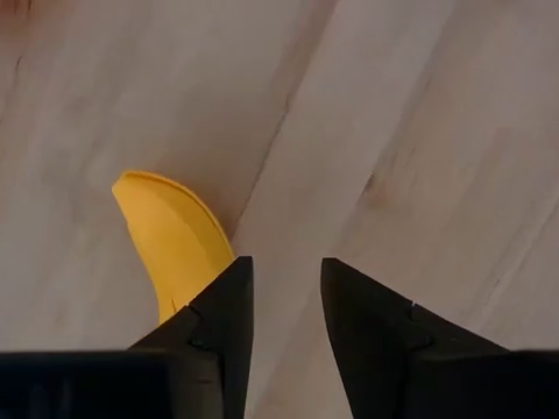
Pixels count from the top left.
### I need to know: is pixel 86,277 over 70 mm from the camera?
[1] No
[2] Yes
2

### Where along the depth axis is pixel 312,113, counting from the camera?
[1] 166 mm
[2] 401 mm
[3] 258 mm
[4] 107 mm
1

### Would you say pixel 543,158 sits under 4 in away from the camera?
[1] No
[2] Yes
1

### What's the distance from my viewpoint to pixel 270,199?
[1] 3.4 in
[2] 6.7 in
2

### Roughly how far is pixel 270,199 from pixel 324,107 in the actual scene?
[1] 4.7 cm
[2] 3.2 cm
1

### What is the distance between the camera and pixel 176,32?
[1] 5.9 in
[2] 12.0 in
1

